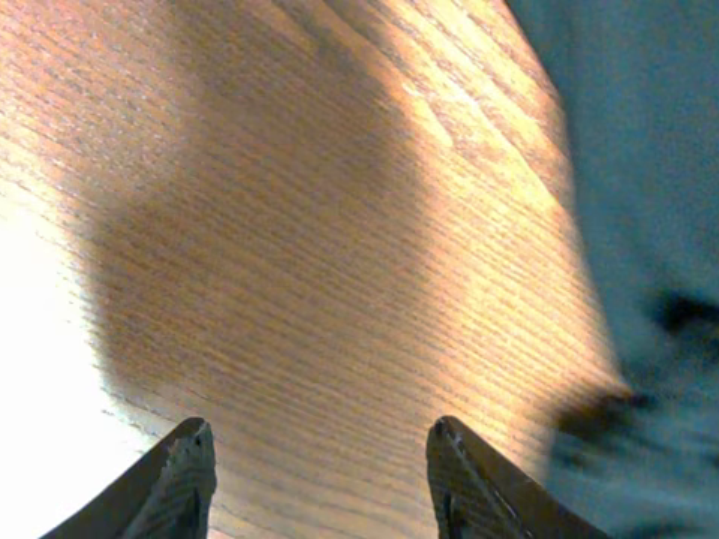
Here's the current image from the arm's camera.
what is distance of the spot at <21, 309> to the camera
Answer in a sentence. In this image, the depth of the spot at <21, 309> is roughly 12.6 cm.
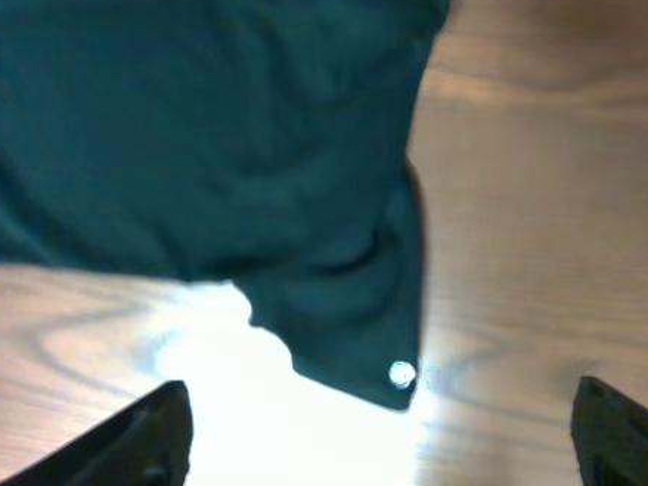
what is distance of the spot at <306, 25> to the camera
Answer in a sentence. In this image, the depth of the spot at <306, 25> is roughly 34.9 cm.
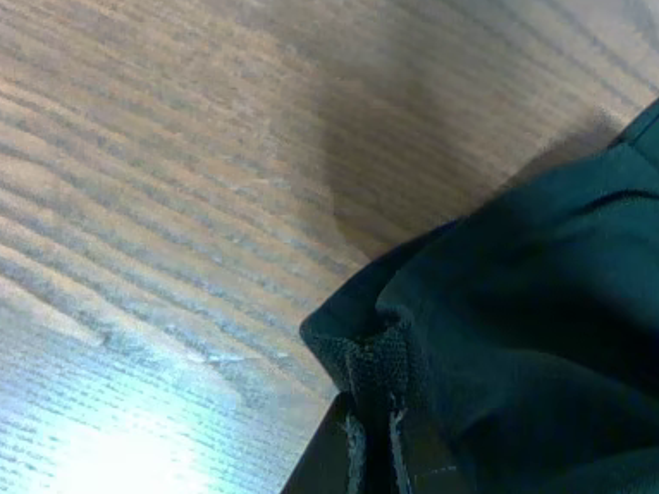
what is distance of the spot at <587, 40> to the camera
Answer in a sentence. In this image, the depth of the spot at <587, 40> is roughly 25.9 cm.
